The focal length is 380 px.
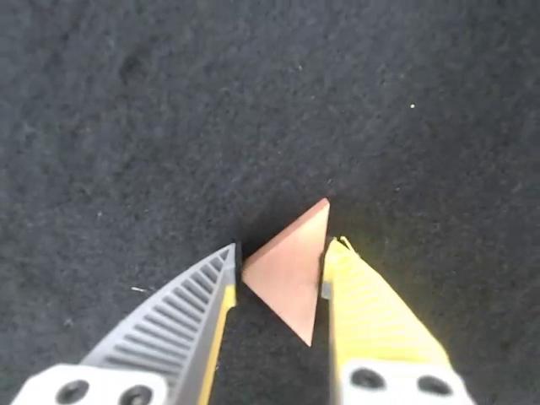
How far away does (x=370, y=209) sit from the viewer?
0.111 metres

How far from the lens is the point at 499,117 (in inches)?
4.07

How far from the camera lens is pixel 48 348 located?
123 mm

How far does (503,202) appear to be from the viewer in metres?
0.112

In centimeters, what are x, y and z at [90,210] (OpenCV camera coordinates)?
(-4.8, 0.3, 10.8)

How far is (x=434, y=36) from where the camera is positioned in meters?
0.095

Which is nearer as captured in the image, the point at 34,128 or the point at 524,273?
the point at 34,128

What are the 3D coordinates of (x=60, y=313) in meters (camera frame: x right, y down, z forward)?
(-0.062, 0.036, 0.119)

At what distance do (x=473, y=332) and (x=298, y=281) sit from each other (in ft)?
0.215

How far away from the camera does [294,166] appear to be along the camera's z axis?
0.347 ft

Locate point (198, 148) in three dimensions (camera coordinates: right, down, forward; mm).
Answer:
(-17, -13, 103)

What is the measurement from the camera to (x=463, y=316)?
0.127 metres

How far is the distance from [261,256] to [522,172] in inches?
3.06

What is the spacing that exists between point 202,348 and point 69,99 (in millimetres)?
69

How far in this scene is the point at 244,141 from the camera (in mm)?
102

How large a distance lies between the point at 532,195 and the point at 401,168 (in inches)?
1.61

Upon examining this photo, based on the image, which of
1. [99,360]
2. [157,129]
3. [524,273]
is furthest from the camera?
[524,273]

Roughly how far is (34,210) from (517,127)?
0.134 metres

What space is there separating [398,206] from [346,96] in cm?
3.6

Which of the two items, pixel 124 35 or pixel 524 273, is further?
pixel 524 273

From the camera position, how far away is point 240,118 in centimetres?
10.0

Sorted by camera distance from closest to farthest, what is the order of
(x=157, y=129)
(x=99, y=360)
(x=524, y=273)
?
(x=99, y=360) < (x=157, y=129) < (x=524, y=273)

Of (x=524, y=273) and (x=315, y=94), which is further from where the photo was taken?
(x=524, y=273)
